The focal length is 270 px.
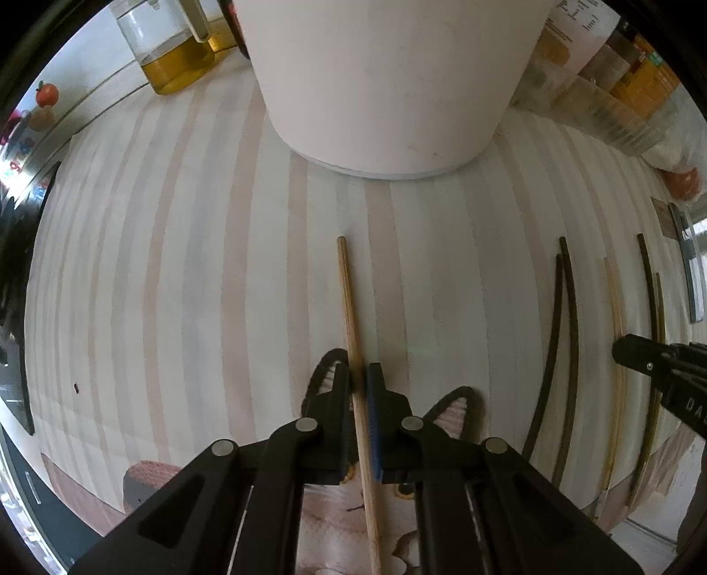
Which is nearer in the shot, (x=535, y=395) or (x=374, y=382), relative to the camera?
(x=374, y=382)

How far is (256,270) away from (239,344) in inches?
1.57

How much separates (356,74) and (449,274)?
0.104m

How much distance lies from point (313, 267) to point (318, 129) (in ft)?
0.223

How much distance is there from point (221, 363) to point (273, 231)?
76 mm

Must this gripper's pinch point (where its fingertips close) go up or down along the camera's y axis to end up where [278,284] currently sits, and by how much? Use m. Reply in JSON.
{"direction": "up", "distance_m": 0.044}

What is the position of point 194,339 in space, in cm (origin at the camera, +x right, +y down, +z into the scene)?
(-8.9, 2.1, 13.0)

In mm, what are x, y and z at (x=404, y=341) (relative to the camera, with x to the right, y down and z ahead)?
(24, 19, 130)

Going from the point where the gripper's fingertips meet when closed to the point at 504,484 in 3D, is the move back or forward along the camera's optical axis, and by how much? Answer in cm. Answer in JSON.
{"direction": "back", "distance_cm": 8.1}

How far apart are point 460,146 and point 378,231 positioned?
0.062 m

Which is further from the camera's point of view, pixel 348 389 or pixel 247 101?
pixel 247 101

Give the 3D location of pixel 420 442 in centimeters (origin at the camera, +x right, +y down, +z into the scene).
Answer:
(1.9, 4.0, 6.8)

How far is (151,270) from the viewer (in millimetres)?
135

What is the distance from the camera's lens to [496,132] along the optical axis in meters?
0.148

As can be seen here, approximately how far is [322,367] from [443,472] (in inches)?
3.25

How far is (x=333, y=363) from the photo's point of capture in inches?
5.05

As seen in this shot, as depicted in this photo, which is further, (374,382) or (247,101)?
(247,101)

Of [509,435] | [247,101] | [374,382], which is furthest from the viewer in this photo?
[247,101]

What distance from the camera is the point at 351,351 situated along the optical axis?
0.126 metres

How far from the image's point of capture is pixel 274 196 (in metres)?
0.140

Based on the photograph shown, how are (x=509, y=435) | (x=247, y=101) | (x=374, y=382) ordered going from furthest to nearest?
(x=247, y=101)
(x=509, y=435)
(x=374, y=382)

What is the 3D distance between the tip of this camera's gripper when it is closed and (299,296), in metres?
0.047

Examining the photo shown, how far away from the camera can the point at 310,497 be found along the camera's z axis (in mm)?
118

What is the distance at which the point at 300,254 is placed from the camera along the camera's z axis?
0.136 metres

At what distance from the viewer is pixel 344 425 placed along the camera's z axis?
0.080 metres

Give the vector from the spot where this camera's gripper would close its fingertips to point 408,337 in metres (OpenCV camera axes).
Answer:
(0.027, -0.018, 0.000)

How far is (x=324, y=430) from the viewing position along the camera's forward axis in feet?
0.245
